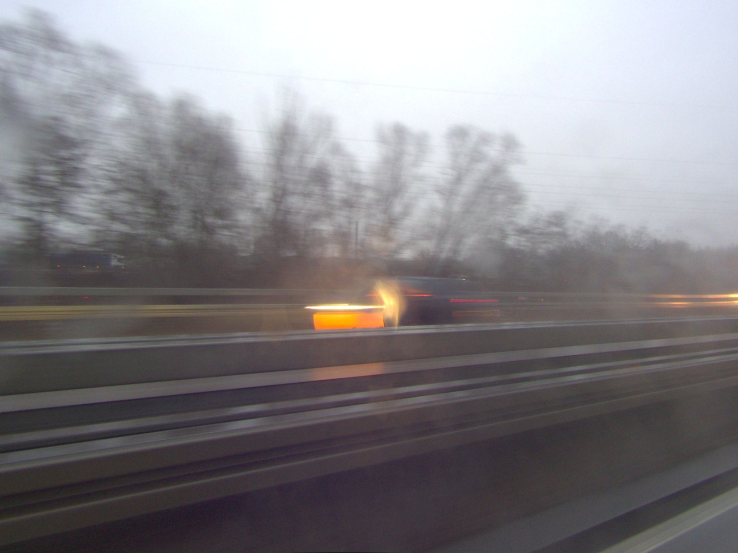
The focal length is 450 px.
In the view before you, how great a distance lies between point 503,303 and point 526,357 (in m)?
15.2

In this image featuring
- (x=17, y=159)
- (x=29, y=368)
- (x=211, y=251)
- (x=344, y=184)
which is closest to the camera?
(x=29, y=368)

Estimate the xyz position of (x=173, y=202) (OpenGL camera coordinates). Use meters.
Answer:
(-6.88, 2.51, -15.62)

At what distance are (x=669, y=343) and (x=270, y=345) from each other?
19.0 feet

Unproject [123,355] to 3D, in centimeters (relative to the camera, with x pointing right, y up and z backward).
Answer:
(-606, -187, -1089)

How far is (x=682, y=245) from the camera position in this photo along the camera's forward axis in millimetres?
34552

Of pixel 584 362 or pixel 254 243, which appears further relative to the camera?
pixel 254 243

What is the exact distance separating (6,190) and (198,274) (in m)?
11.2

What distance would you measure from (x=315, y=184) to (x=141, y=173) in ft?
36.4

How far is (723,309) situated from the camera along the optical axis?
6393 millimetres

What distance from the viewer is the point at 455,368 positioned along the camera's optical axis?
164 inches

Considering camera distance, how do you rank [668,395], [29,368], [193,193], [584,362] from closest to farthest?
[584,362] < [668,395] < [29,368] < [193,193]

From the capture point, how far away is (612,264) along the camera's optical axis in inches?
1252

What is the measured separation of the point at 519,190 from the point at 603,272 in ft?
33.3

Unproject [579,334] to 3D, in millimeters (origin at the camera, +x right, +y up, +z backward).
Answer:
(1884, -504, -4193)

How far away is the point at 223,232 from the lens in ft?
60.1

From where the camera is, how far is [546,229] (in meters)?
26.5

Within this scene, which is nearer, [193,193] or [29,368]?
[29,368]

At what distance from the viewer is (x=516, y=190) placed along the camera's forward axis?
119 ft

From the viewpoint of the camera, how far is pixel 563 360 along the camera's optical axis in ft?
16.8

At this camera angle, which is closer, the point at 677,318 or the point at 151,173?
the point at 677,318

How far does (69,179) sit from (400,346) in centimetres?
2502

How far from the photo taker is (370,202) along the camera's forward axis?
26.9m
